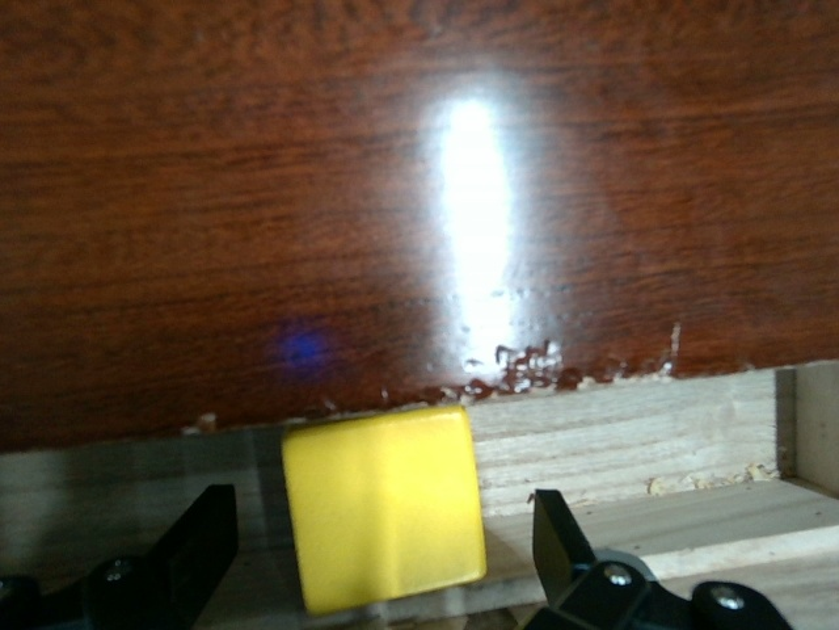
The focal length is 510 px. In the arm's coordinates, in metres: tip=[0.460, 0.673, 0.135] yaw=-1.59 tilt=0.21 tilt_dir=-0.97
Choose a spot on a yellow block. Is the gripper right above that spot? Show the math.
Yellow block: pixel (382, 507)
Going straight down, the gripper lands at: (389, 501)
Error right in the image: about -0.005 m
Error up in the image: about 0.010 m
Image right, in the arm's axes = (cos(yaw), sin(yaw)) = (cos(-1.59), sin(-1.59)) = (-0.019, -1.000)
Image up, in the arm's axes = (-sin(yaw), cos(yaw)) = (1.000, -0.019)
Move = error right * image right + error up * image up = -0.005 * (-0.019, -1.000) + 0.010 * (1.000, -0.019) = (0.010, 0.005) m
New position = tip + move = (0.460, 0.673) + (0.010, 0.005) = (0.470, 0.678) m
Length of the move = sqrt(0.010^2 + 0.005^2) = 0.011 m
Lined up (within 0.02 m)? 0.011 < 0.02, so yes
